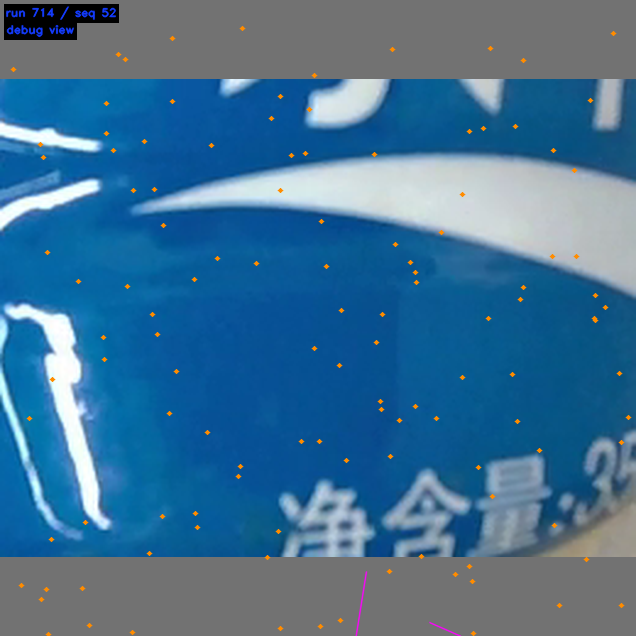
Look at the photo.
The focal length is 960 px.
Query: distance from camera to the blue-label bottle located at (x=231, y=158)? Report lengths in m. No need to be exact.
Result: 0.05 meters
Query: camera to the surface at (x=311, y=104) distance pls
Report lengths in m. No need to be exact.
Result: 0.05 meters
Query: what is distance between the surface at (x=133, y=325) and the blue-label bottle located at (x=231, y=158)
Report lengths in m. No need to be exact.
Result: 0.01 meters
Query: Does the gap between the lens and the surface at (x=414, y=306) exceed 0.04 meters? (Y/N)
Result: Y
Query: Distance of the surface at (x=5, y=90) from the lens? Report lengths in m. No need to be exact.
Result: 0.05 meters
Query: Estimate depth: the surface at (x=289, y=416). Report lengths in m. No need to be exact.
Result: 0.05 meters
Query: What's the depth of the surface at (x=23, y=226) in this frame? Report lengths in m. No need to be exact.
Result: 0.05 meters
